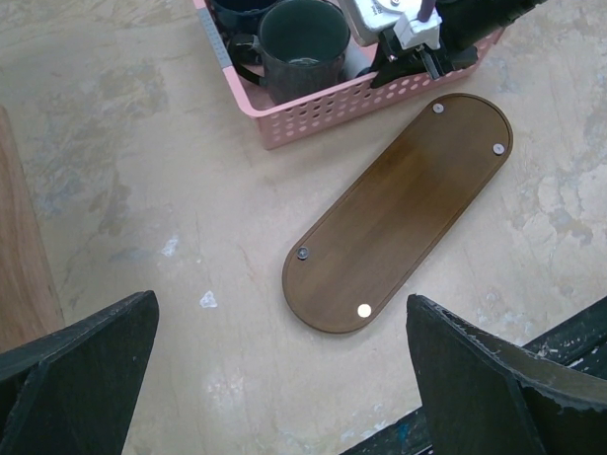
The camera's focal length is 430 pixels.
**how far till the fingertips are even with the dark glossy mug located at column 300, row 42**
383 mm.

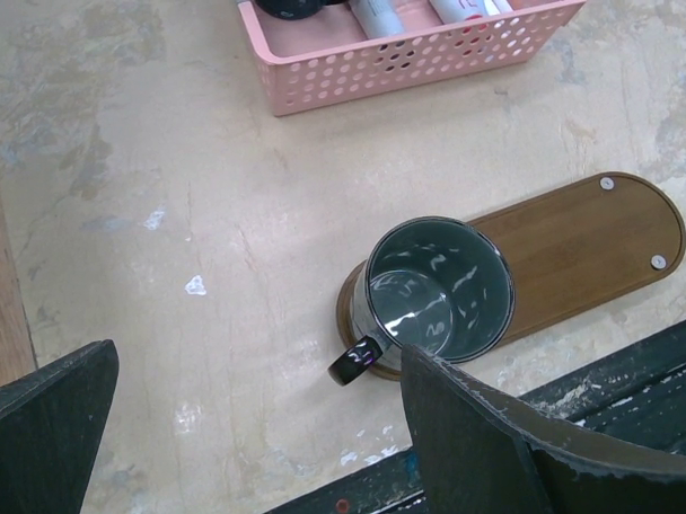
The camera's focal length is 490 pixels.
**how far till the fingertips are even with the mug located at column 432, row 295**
145 mm.

